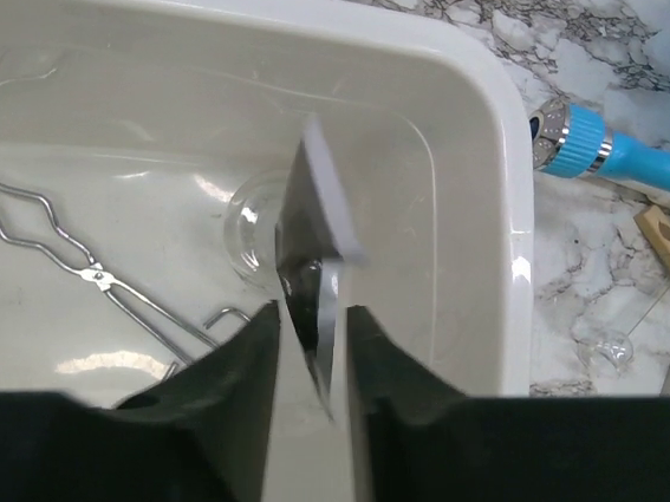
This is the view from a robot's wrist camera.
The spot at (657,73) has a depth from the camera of 15.3 in.
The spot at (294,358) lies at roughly 12.5 in from the camera.
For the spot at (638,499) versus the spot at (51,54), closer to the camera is the spot at (638,499).
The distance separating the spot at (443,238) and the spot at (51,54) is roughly 6.7 in.
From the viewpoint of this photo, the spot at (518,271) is 6.3 in away.
